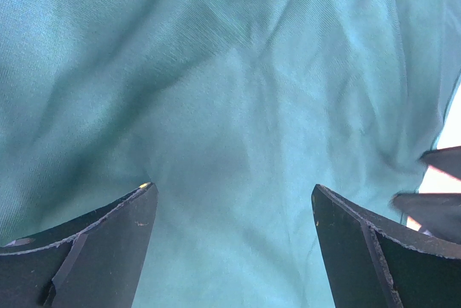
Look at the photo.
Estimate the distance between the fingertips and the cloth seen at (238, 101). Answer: 5.8 centimetres
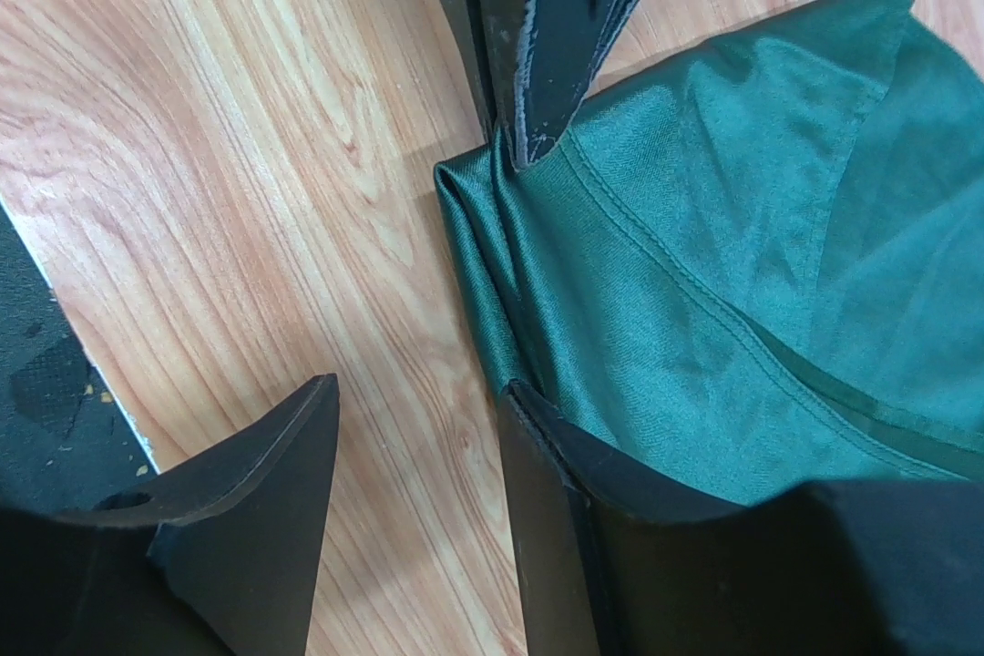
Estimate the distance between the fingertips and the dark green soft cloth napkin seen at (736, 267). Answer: 13.3 centimetres
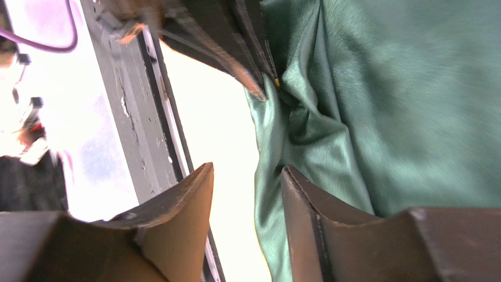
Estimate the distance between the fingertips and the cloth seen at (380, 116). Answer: 8.3 centimetres
